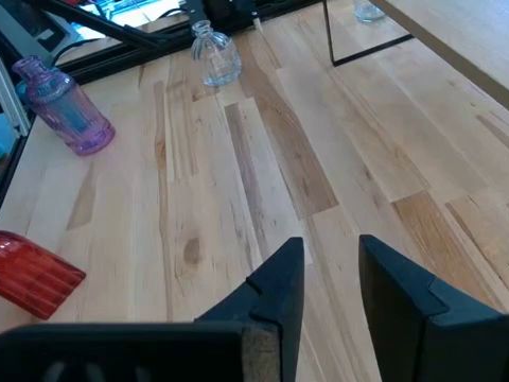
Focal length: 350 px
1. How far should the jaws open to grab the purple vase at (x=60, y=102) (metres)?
0.062 metres
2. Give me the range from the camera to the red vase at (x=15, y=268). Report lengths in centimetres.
29.5 centimetres
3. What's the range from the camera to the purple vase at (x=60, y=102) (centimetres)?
43.2 centimetres
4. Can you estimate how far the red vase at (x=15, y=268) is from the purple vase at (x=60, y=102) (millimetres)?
232 millimetres
